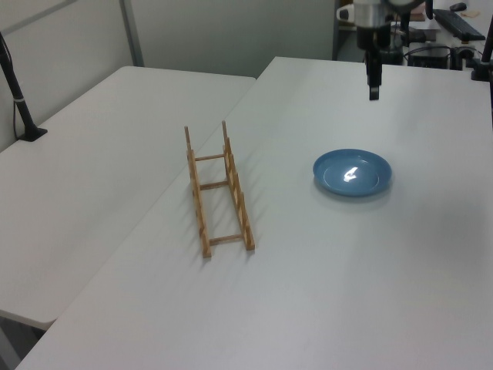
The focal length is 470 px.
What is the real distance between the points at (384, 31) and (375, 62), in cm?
6.8
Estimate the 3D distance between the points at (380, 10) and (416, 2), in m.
0.13
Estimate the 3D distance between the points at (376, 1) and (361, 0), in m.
0.03
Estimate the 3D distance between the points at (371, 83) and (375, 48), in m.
0.08
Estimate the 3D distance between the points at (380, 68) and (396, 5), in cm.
17.5
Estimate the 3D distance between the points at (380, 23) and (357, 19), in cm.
5.2
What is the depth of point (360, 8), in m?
1.01
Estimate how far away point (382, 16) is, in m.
1.01
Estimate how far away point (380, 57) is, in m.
1.08
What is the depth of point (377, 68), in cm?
104.6
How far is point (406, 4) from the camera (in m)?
0.88
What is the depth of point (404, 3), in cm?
88.2
